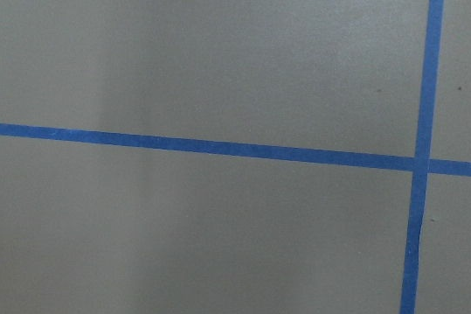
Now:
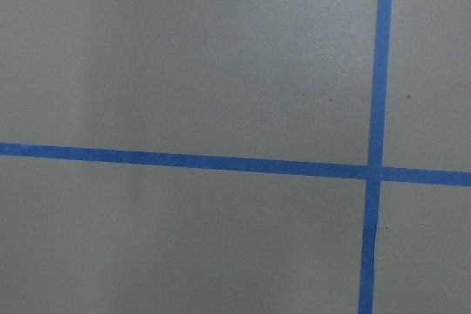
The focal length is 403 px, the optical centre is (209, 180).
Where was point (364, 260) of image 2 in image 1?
[408, 252]
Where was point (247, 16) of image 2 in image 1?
[295, 5]
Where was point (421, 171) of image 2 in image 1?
[470, 165]
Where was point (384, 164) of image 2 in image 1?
[431, 157]
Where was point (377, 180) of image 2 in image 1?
[424, 172]
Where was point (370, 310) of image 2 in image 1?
[412, 303]
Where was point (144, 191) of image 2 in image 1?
[188, 178]
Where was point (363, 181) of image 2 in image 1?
[410, 173]
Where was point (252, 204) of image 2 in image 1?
[296, 193]
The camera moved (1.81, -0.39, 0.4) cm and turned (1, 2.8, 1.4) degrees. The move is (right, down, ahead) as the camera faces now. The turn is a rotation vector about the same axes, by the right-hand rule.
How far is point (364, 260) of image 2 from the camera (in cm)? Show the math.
Same point in image 1: (408, 252)
Lens distortion: small
Without the rotation = (408, 252) rotated by (-1, -2.8, -1.4) degrees = (386, 253)
Shift in x = 386 - 364 = 22 px
Pixels from centre = 386 - 209 = 177 px
Depth = (focal length * move right - pixels from centre * move ahead) / shift = (403 * 1.81 - 177 * 0.4) / 22 = (729.43 - 70.8) / 22 = 658.63 / 22 = 29.9 cm
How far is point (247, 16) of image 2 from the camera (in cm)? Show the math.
Same point in image 1: (295, 5)
Lens distortion: small
Without the rotation = (295, 5) rotated by (-1, -2.8, -1.4) degrees = (270, 13)
Shift in x = 270 - 247 = 23 px
Pixels from centre = 270 - 209 = 61 px
Depth = (focal length * move right - pixels from centre * move ahead) / shift = (403 * 1.81 - 61 * 0.4) / 23 = (729.43 - 24.4) / 23 = 705.03 / 23 = 30.7 cm
